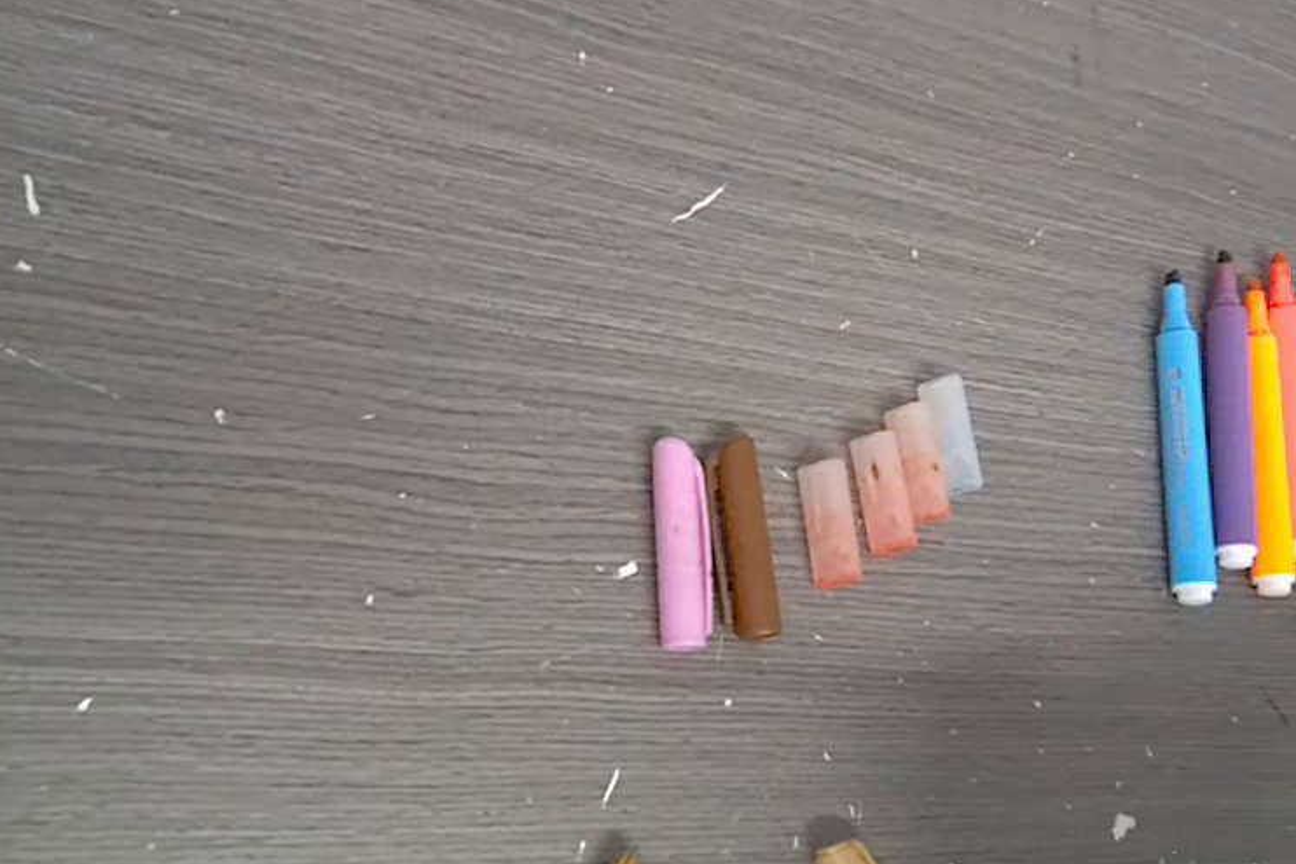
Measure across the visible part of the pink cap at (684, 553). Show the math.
Physical span ≈ 5.7 cm
Endpoints: (680, 438), (688, 647)
Span in the image = √((688 - 680)² + (647 - 438)²) = 209 px
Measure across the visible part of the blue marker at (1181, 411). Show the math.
Physical span ≈ 12.2 cm
Endpoints: (1173, 273), (1194, 604)
Span in the image = √((1194 - 1173)² + (604 - 273)²) = 332 px
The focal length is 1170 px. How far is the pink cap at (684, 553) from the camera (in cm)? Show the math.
Depth = focal length · physical span / span in the image = 1170 · 5.7 / 209 = 31.9 cm
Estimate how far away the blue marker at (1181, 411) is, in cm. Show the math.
Depth = focal length · physical span / span in the image = 1170 · 12.2 / 332 = 43.0 cm
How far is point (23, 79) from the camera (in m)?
0.30
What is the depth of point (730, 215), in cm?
38.6
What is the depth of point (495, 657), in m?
0.32
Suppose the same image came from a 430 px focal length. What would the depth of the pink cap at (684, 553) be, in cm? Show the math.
Depth = focal length · physical span / span in the image = 430 · 5.7 / 209 = 11.7 cm
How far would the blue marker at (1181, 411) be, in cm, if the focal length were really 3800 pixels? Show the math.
Depth = focal length · physical span / span in the image = 3800 · 12.2 / 332 = 139.6 cm
